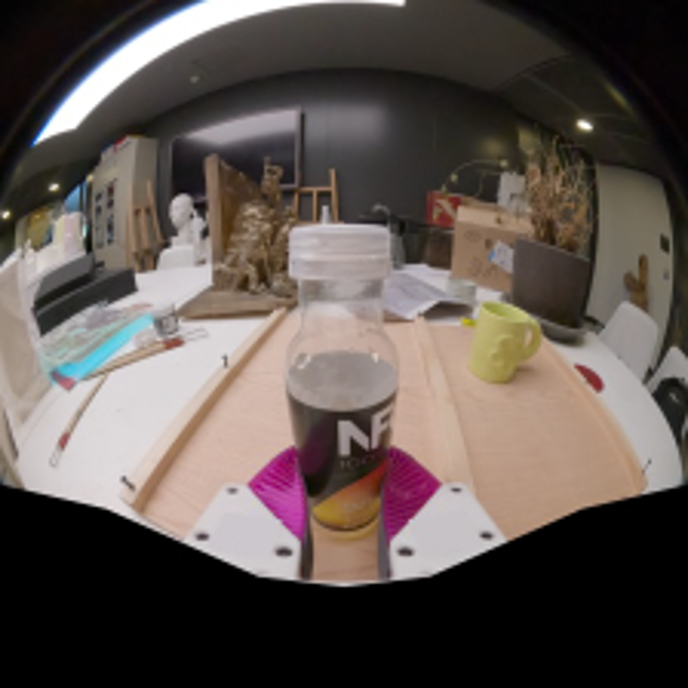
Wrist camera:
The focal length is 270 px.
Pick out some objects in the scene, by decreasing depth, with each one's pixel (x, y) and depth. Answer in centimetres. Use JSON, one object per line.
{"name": "black television", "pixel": [244, 142], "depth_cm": 192.5}
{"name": "white chair", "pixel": [182, 256], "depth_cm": 163.6}
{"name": "cardboard box", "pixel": [486, 234], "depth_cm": 74.7}
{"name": "white paper sheet", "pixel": [406, 296], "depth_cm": 64.5}
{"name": "brown sculpture", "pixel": [250, 225], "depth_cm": 62.7}
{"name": "wooden board", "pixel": [213, 302], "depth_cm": 54.0}
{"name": "dark plant pot", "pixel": [551, 284], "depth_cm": 44.7}
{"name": "paintbrush", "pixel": [176, 342], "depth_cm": 42.0}
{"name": "yellow-green mug", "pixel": [508, 336], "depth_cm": 30.2}
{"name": "wooden board", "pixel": [535, 449], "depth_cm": 21.9}

